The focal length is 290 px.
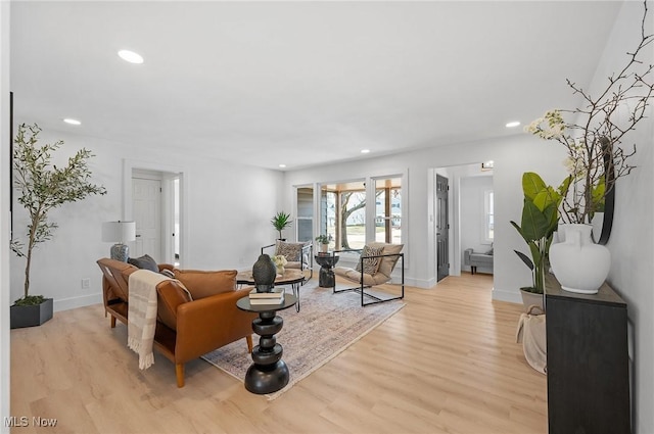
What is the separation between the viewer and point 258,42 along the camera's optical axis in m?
1.90

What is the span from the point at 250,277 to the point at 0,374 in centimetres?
274

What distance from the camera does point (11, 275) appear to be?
141 inches

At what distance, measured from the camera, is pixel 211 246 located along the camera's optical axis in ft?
18.5

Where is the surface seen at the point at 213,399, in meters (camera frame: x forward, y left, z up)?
(2.00, 0.79, -1.27)

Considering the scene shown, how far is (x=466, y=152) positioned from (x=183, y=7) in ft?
13.8

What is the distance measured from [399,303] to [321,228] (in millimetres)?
2910

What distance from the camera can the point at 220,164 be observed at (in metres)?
5.78

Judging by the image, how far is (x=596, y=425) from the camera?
136 centimetres

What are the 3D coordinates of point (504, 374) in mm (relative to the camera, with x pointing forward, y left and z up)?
(2318, -1432, -1271)

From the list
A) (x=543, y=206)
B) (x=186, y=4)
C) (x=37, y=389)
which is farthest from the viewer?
(x=543, y=206)

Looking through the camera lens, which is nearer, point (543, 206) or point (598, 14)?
point (598, 14)

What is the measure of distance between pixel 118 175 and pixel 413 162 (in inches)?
189

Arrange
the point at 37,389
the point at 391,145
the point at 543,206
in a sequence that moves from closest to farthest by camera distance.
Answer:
the point at 37,389 → the point at 543,206 → the point at 391,145

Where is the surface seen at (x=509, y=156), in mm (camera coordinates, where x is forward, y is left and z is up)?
(4172, -2650, 876)

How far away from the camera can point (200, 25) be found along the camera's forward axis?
5.70 ft

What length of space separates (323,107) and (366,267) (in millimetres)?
2502

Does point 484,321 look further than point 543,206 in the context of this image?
Yes

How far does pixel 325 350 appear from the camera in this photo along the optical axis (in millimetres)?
2717

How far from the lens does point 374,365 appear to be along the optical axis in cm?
247

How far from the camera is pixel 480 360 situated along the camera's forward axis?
253cm

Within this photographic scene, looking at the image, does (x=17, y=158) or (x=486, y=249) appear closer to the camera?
(x=17, y=158)

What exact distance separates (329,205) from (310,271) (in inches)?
60.7
